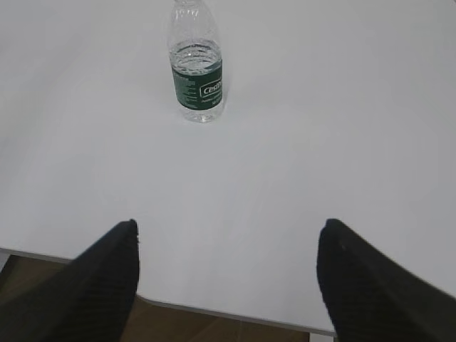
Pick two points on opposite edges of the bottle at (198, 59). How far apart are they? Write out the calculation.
Physical size ≈ 5.9 cm
Edge pixels: (170, 63), (221, 57)
Apparent size = √((221 - 170)² + (63 - 57)²) = 51 px
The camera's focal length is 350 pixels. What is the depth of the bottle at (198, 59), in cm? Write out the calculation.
Depth = focal length × physical size / apparent size = 350 × 5.9 / 51 = 40.5 cm
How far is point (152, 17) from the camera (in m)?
0.607
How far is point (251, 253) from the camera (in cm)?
34.9
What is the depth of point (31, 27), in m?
0.595
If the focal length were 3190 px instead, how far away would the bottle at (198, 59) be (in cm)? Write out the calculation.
Depth = focal length × physical size / apparent size = 3190 × 5.9 / 51 = 369.0 cm
